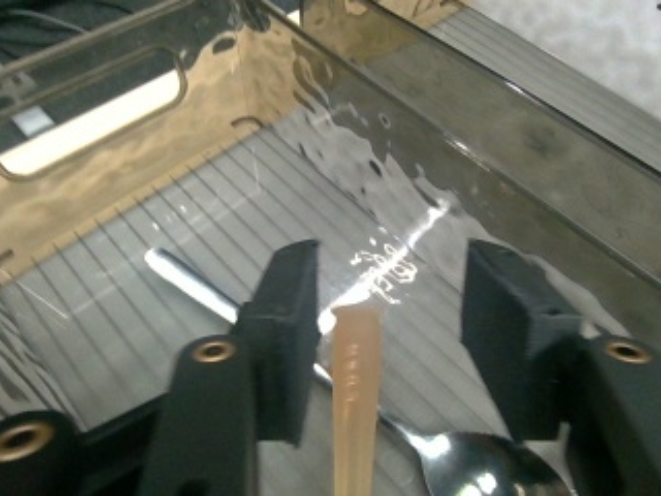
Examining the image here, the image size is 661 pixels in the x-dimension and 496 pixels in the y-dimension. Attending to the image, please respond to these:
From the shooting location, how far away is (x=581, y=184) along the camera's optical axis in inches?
6.43

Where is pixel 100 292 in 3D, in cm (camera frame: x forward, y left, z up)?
(19.9, 10.0, -1.9)

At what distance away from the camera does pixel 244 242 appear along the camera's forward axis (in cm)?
21.4

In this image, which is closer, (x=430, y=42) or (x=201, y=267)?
(x=430, y=42)

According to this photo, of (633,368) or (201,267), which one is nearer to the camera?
(633,368)

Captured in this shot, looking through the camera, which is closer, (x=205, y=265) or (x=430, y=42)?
(x=430, y=42)

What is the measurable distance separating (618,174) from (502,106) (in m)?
0.05

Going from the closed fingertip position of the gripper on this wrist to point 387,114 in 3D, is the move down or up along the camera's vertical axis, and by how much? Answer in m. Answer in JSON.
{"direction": "up", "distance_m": 0.057}

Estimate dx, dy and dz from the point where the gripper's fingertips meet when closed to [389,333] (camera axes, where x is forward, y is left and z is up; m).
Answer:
(0.079, -0.011, -0.029)

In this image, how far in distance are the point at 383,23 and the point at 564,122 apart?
8.7 cm

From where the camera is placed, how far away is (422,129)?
157mm

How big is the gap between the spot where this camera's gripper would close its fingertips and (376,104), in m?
0.08

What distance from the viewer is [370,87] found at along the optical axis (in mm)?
165

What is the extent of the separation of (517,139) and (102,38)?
0.549 ft

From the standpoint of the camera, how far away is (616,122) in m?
0.26

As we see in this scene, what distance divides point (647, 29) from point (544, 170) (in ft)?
0.51

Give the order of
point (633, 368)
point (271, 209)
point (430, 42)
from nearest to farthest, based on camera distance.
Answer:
point (633, 368)
point (430, 42)
point (271, 209)

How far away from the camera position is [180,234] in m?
0.21

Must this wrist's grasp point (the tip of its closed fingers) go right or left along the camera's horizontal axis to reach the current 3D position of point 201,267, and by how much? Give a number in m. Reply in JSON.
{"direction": "left", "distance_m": 0.073}

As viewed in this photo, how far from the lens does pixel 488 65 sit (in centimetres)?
28.8

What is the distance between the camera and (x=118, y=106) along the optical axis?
0.657 feet

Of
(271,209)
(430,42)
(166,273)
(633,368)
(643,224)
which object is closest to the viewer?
(633,368)

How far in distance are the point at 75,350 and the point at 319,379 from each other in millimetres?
100

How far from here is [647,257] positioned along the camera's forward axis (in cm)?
16.2

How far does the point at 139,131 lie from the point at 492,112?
15.8 cm

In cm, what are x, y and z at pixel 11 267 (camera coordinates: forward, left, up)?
(20.4, 14.1, -0.9)

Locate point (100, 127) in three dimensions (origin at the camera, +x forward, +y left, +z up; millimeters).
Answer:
(200, 101, 53)
